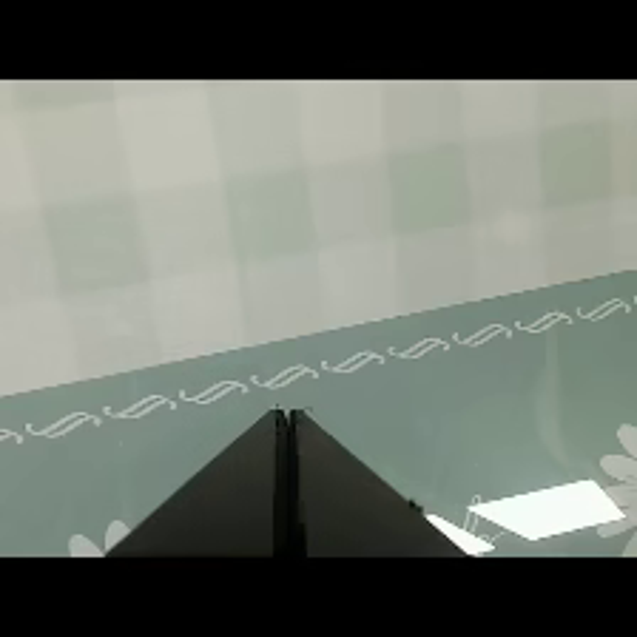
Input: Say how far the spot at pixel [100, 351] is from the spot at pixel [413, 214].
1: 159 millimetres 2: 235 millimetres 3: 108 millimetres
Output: 1
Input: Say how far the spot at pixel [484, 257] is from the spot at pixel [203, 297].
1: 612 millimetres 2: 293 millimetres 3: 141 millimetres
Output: 3
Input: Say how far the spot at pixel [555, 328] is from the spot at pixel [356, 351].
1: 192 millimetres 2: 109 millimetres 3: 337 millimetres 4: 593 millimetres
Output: 2
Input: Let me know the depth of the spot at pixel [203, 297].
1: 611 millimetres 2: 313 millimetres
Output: 2
